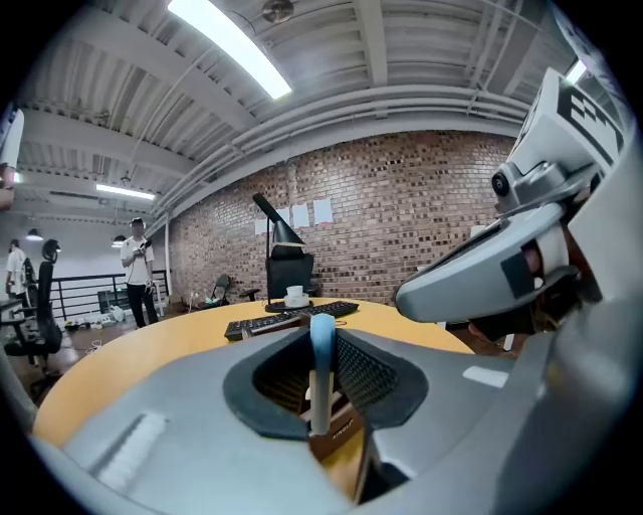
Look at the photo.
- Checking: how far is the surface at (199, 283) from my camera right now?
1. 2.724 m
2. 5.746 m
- 1
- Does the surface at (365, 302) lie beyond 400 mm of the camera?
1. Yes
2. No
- 1
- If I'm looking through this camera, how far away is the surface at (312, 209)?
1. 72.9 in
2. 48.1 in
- 1
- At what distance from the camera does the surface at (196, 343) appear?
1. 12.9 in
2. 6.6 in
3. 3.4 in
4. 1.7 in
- 1
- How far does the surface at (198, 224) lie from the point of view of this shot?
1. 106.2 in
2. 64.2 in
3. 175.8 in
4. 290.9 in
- 1
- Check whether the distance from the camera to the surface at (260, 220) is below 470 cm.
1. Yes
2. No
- 1
